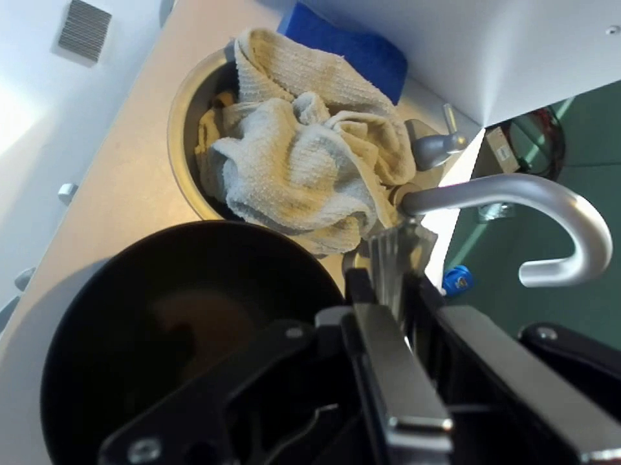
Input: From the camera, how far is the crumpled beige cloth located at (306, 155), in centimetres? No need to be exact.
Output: 33 centimetres.
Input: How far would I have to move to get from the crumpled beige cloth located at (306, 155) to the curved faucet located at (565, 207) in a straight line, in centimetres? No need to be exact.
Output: 17 centimetres.
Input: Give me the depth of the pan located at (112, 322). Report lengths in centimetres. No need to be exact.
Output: 27 centimetres.
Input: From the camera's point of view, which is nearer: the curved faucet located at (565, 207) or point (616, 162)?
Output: The curved faucet located at (565, 207).
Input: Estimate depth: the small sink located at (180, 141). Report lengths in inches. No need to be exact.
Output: 13 inches.
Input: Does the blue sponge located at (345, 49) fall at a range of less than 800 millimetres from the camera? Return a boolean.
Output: True
